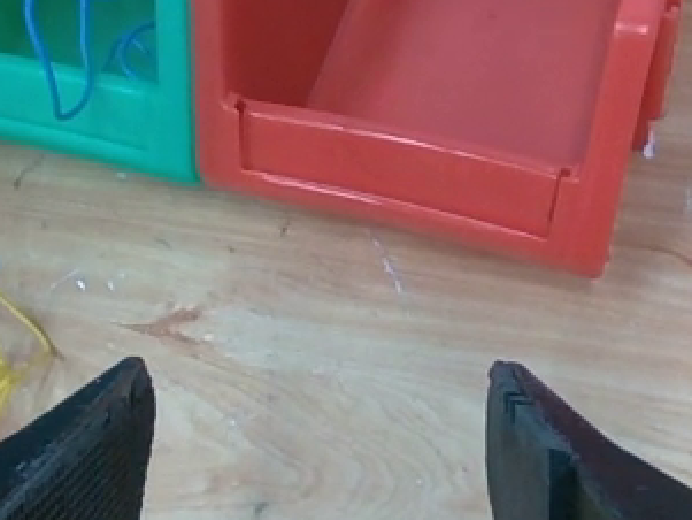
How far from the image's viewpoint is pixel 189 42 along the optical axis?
272mm

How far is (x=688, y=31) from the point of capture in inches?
12.10

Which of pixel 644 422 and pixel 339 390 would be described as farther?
pixel 339 390

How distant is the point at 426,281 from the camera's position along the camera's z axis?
295mm

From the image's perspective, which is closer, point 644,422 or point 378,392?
point 644,422

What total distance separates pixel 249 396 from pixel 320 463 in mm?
31

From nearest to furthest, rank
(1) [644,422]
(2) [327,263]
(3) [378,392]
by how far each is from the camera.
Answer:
1. (1) [644,422]
2. (3) [378,392]
3. (2) [327,263]

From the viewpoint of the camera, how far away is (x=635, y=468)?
0.101m

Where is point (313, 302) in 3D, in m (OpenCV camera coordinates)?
(-0.010, 0.013, 0.301)

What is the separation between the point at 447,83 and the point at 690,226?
89mm

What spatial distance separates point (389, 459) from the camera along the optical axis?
276 mm

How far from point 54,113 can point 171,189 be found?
0.046 m

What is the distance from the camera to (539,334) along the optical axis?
280 millimetres

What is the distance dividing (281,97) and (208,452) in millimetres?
109

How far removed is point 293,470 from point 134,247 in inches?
3.71

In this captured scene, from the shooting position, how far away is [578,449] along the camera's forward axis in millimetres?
106

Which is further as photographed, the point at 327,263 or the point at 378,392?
the point at 327,263

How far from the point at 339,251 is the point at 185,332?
0.177 feet

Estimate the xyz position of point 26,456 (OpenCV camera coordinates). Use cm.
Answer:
(-3.3, 2.0, 10.3)

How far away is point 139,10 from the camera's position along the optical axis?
1.184 feet

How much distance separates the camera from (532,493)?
0.108m

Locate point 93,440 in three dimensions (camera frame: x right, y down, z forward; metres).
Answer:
(-0.029, 0.021, 0.115)

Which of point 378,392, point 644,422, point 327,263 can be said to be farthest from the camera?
point 327,263
